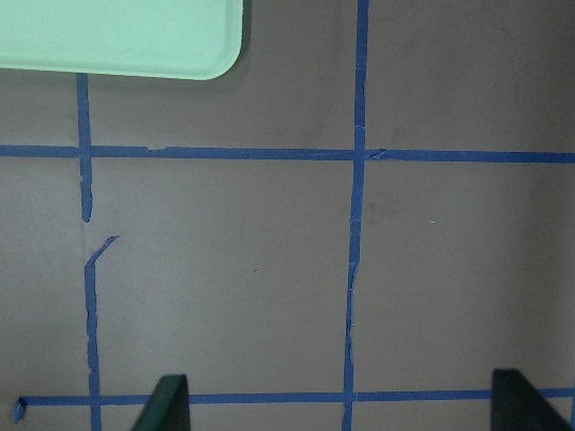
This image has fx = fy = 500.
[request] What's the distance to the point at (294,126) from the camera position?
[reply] The camera is 17.4 in from the point at (294,126).
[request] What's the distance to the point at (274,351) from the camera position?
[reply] The camera is 18.8 in from the point at (274,351).
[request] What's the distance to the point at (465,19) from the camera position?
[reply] The camera is 17.0 in from the point at (465,19).
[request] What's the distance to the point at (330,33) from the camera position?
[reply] The camera is 16.9 in from the point at (330,33).
